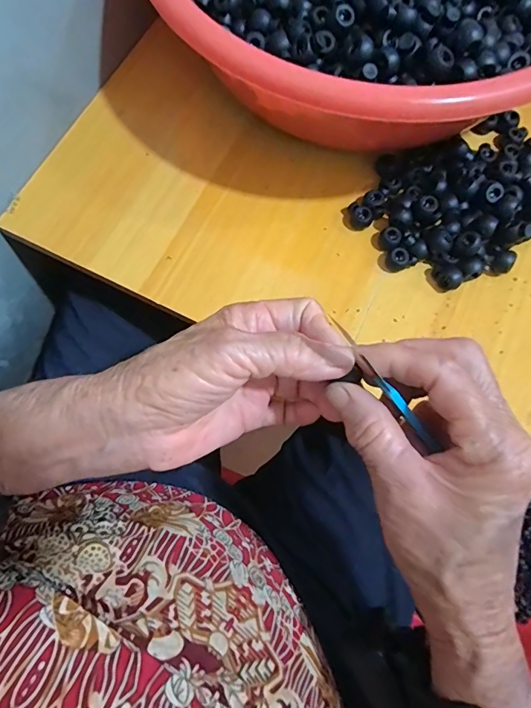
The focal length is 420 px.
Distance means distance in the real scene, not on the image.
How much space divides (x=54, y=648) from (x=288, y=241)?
11.53 inches

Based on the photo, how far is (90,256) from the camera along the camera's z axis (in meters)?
0.336

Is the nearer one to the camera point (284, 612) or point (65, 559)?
point (65, 559)

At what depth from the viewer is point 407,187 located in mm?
343

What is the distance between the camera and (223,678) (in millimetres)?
219

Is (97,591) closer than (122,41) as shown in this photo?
Yes

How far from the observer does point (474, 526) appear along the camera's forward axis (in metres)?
0.171

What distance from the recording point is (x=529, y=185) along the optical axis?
330mm

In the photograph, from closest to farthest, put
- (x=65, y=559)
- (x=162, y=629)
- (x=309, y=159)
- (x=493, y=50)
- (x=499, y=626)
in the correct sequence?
(x=499, y=626) < (x=162, y=629) < (x=65, y=559) < (x=493, y=50) < (x=309, y=159)

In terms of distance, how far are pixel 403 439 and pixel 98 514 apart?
0.204 m

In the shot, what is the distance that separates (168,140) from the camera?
0.367 m

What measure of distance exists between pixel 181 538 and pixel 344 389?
15.0 cm

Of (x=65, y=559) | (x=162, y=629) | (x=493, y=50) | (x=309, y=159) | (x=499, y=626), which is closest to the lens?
(x=499, y=626)

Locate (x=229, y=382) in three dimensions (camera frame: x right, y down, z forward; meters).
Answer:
(-0.017, 0.013, 0.196)

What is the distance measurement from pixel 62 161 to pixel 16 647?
0.345 metres

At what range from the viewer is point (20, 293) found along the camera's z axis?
0.405m

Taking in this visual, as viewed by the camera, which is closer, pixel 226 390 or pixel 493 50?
pixel 226 390

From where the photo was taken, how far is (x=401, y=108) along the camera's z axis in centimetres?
24.8

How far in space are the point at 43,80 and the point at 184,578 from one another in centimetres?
36.8

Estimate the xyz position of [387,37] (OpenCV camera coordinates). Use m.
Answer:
(0.080, -0.208, 0.278)

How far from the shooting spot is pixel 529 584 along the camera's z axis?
0.712 meters

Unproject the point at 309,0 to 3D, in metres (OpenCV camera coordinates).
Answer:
(0.031, -0.247, 0.296)

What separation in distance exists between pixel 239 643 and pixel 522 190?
0.373 meters
